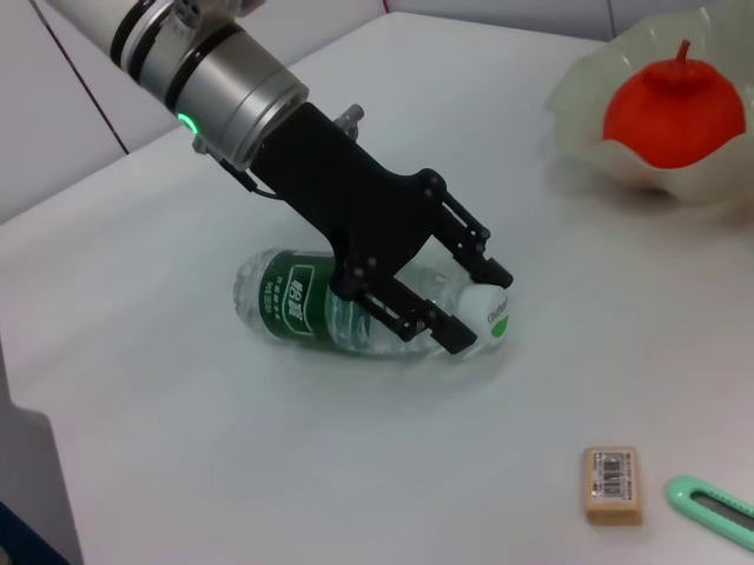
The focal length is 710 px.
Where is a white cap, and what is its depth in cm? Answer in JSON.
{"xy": [483, 303], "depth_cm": 37.7}
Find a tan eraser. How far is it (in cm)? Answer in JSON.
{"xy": [610, 467], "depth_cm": 30.8}
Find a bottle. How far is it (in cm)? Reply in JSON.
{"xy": [284, 299], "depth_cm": 41.4}
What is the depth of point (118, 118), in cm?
88.2
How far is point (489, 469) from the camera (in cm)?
34.3
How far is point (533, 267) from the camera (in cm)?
45.1
